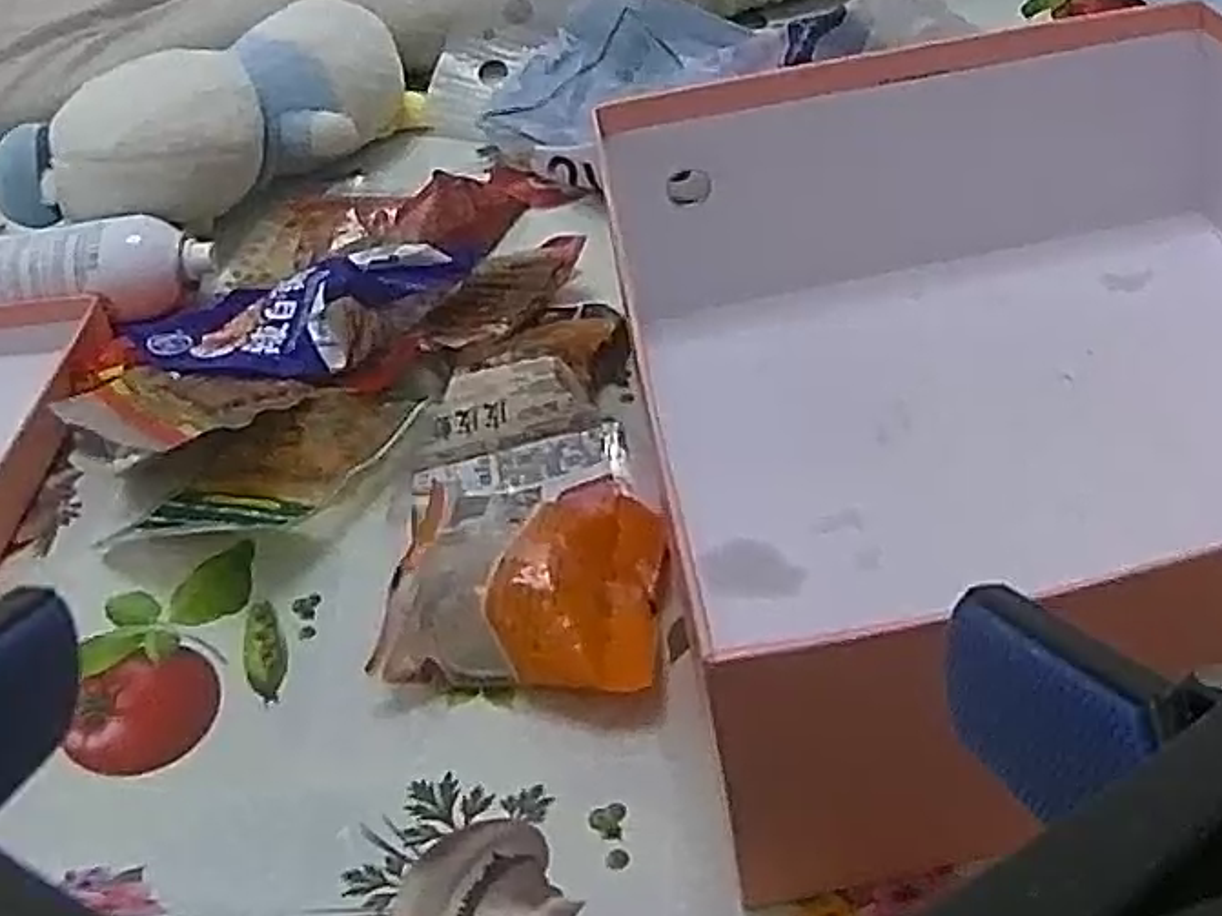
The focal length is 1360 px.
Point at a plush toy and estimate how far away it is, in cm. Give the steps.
Position in the image: (183, 132)
Edge pixels: (167, 52), (225, 211)
Size in pixels = √((225 − 167)² + (211 − 52)²) = 169 px
Real size ≈ 10.2 cm
Distance = focal length × real size ÷ size in pixels = 1360 × 10.2 ÷ 169 = 82.1 cm
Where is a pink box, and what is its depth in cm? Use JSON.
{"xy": [1073, 312], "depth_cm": 59.6}
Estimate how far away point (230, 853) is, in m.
0.436
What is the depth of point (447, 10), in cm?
87.9
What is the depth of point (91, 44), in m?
0.971
